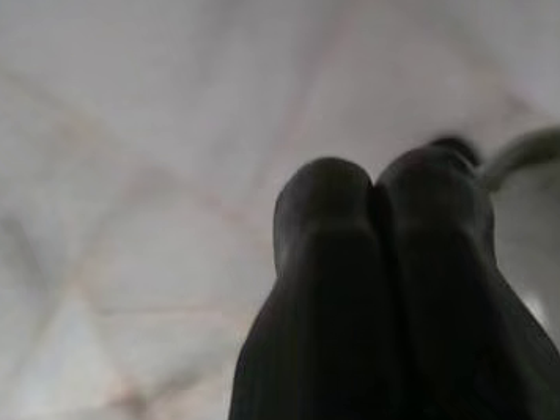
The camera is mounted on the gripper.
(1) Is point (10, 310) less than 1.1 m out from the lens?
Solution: Yes.
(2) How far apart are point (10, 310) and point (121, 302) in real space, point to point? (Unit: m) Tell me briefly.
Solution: That's roughly 0.11 m.
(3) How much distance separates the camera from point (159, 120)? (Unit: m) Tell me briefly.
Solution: I'd say 0.59 m.
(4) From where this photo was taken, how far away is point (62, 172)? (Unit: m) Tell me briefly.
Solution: It's roughly 0.61 m from the lens.
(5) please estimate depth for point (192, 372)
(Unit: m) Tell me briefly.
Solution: About 0.63 m.
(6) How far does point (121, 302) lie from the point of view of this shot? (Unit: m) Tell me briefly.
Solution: The depth is 0.63 m.
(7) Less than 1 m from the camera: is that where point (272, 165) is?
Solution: Yes.
